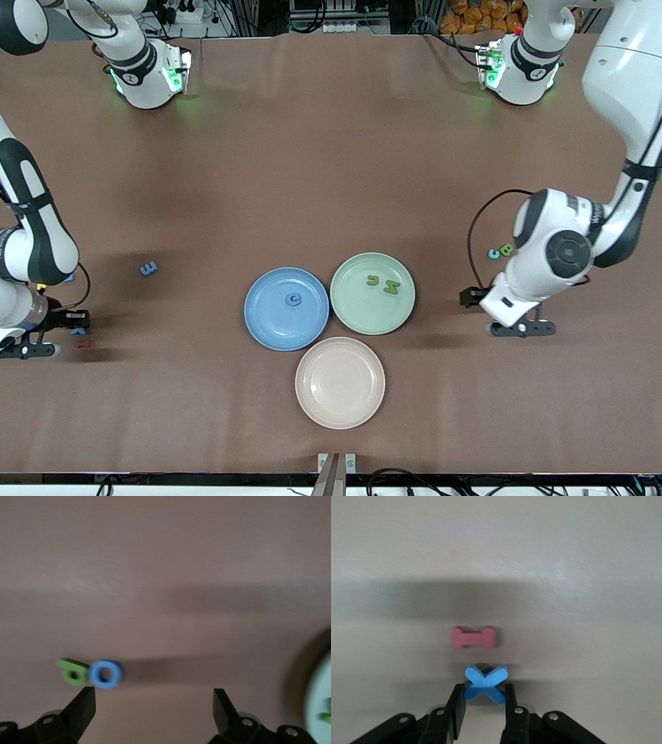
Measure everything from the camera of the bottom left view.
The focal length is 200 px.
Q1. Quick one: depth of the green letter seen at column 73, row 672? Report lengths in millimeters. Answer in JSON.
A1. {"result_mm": 225}

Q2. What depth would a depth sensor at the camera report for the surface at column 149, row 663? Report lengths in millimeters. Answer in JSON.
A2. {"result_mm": 228}

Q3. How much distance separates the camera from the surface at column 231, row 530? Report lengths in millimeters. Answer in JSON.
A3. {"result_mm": 208}

